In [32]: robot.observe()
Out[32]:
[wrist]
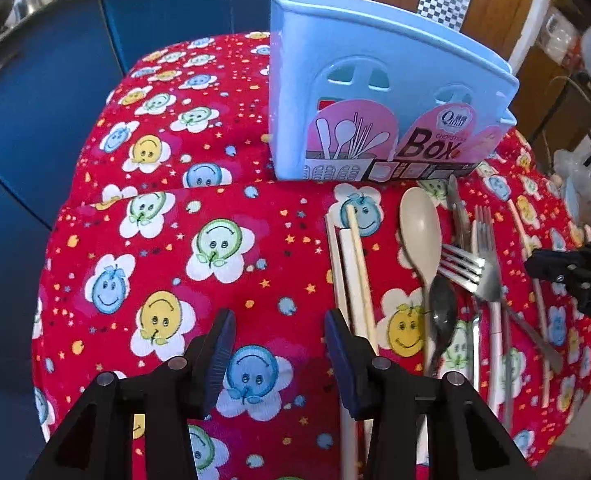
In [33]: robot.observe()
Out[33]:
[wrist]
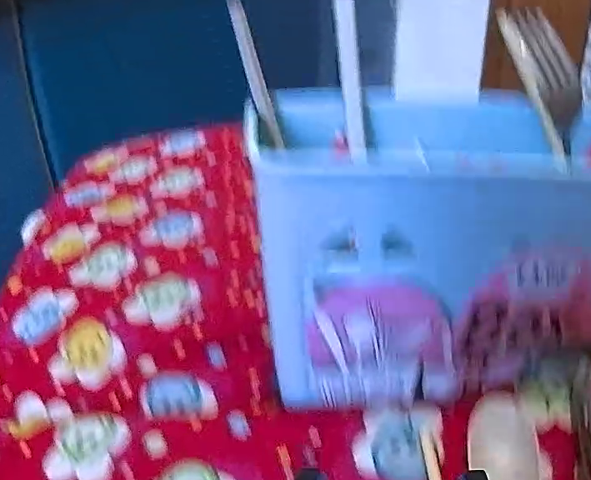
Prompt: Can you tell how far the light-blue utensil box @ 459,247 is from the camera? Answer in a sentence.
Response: The light-blue utensil box @ 459,247 lies at roughly 0.162 m from the camera.

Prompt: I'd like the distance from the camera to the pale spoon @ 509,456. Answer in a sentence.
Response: The photo places the pale spoon @ 509,456 at a depth of 0.166 m.

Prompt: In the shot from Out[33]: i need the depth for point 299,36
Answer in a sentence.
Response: The z-distance from the camera to point 299,36 is 1.114 m.

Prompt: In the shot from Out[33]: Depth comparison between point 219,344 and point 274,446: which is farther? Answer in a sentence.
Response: Between point 219,344 and point 274,446, the one lying at greater depth is point 219,344.

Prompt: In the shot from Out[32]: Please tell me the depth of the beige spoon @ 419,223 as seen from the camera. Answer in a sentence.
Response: The beige spoon @ 419,223 appears at a camera distance of 0.144 m.

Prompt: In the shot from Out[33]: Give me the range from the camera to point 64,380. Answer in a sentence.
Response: Judging by eye, point 64,380 is 0.233 m from the camera.

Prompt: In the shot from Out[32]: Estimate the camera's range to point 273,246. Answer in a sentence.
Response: The camera depth at point 273,246 is 0.138 m.

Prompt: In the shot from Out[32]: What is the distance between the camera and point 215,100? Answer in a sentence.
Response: The estimated depth of point 215,100 from the camera is 0.197 m.

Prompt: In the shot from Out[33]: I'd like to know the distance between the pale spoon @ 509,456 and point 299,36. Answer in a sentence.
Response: In the real scene, the pale spoon @ 509,456 and point 299,36 are separated by 1.096 m, point to point.

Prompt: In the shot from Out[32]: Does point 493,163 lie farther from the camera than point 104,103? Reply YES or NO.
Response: NO

